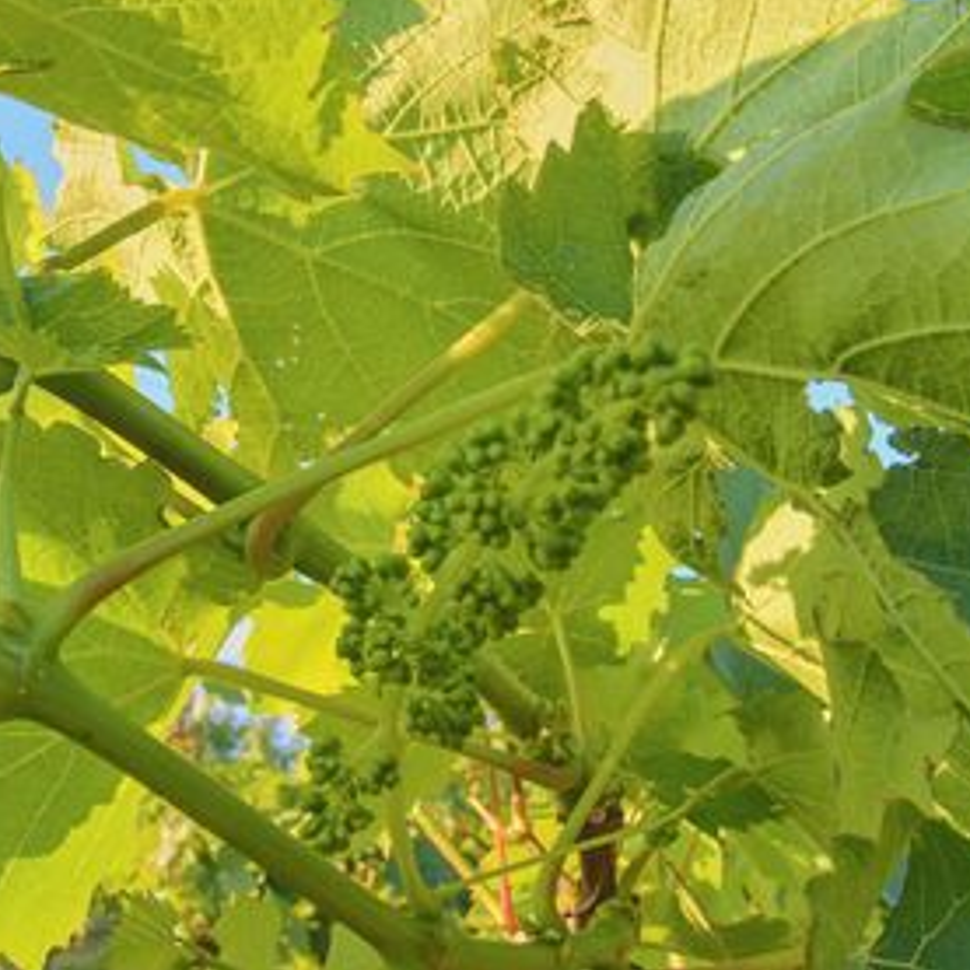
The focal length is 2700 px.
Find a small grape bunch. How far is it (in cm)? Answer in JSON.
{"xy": [509, 527], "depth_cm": 48.1}
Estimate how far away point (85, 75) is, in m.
0.569
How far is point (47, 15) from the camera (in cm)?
55.7
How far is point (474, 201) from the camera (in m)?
0.632
